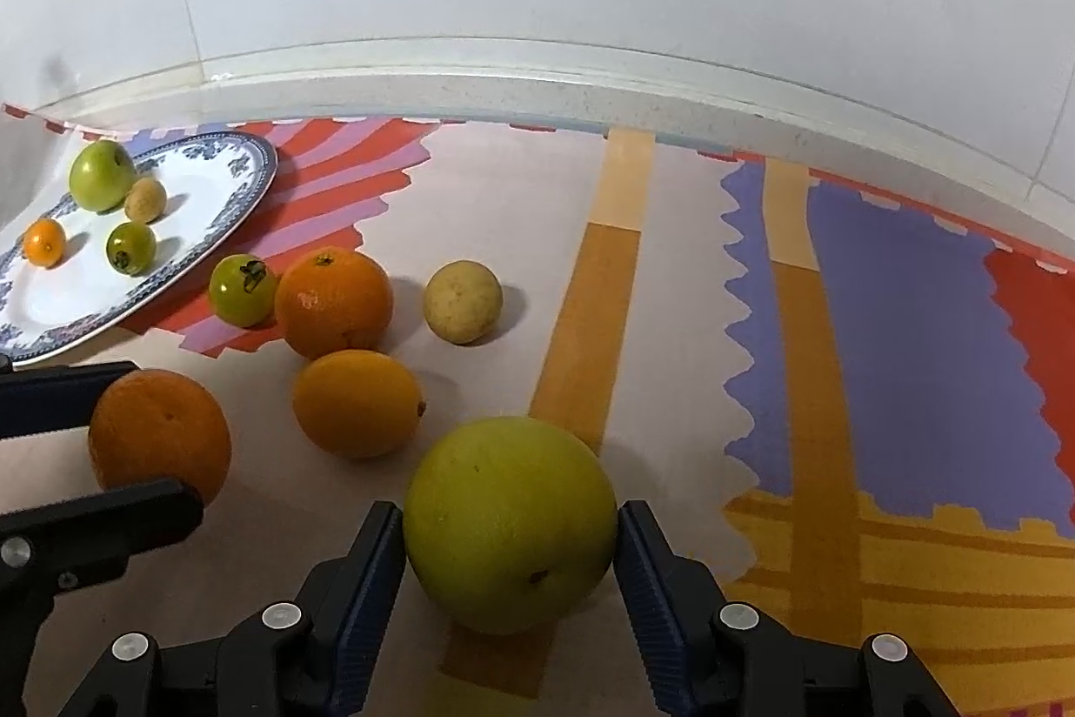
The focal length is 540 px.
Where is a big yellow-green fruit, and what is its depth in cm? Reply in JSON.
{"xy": [508, 506], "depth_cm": 9.8}
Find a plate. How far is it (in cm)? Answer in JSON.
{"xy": [49, 314], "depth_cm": 20.9}
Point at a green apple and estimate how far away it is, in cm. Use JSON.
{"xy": [102, 177], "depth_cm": 25.6}
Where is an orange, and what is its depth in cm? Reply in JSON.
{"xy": [155, 424], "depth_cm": 10.8}
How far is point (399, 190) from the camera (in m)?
0.260
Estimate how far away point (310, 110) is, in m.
0.309
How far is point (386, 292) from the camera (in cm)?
17.6
